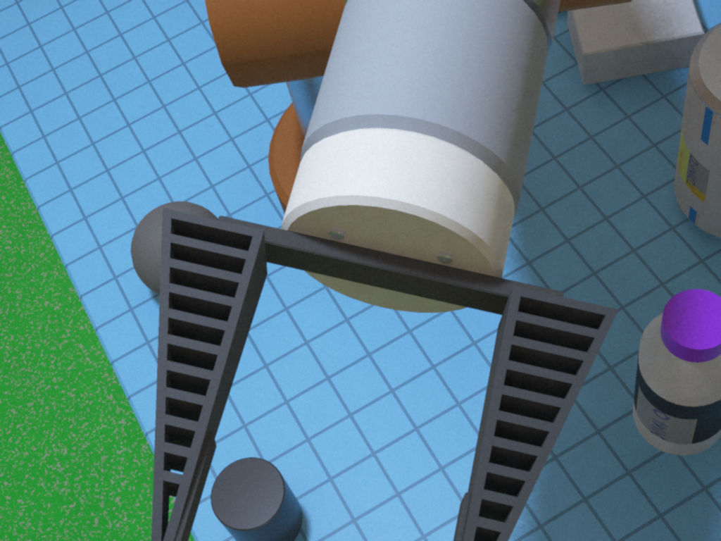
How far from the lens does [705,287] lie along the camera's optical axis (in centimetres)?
61.2

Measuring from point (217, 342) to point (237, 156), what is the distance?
0.385m

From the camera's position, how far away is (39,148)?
29.25 inches

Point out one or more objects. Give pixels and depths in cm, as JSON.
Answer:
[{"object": "cylinder", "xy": [255, 502], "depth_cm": 54.5}]

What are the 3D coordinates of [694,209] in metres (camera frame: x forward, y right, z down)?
(0.617, 0.184, -0.034)

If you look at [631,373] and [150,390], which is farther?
[150,390]

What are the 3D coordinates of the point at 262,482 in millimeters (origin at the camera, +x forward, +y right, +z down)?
(550, -48, 104)

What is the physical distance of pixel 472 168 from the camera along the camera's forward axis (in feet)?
1.104

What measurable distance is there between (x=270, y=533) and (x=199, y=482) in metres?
0.244

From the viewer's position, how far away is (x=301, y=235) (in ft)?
1.150

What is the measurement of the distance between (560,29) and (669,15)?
0.242 ft

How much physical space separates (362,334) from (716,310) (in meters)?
0.210

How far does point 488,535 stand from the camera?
31.5cm

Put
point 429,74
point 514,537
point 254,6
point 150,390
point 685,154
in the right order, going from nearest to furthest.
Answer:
1. point 429,74
2. point 254,6
3. point 514,537
4. point 685,154
5. point 150,390

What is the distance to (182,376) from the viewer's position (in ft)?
1.073

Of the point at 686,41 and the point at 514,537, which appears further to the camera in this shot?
the point at 686,41

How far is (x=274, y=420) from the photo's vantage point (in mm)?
613

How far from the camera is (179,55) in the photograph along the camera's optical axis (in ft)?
2.510
